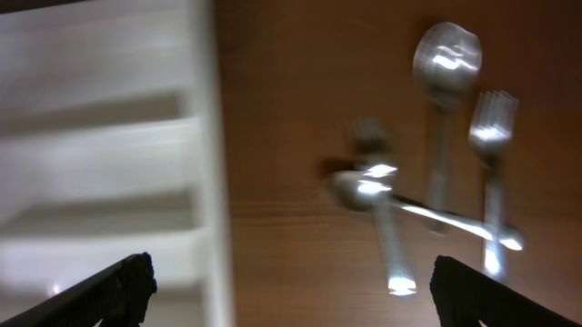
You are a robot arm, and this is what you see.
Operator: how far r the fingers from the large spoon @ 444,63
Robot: It measures 27.3 cm.
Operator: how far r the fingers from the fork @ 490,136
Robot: It measures 27.4 cm.
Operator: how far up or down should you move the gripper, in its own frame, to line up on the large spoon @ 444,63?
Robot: It's 4.1 cm up.
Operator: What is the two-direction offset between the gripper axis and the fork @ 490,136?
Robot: Move 19.2 cm right and 2.3 cm down.
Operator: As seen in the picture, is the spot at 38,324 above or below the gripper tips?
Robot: In the picture, the spot at 38,324 is below the gripper tips.
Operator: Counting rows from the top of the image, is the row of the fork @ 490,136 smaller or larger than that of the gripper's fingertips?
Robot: The row number is smaller for the fork @ 490,136.
